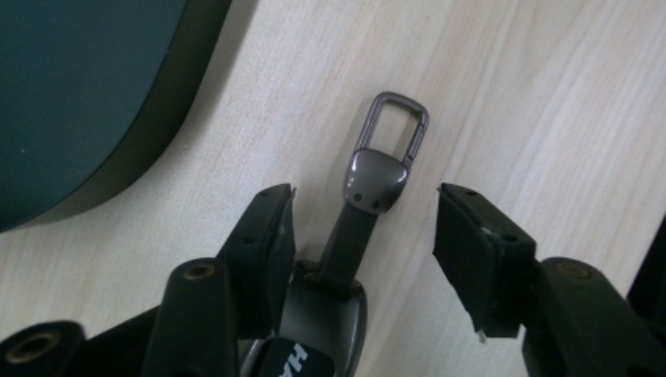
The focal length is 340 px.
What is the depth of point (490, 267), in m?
0.071
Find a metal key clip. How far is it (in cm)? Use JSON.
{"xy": [377, 173], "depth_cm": 11.7}
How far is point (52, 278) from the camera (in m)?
0.123
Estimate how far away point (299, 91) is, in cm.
12.3
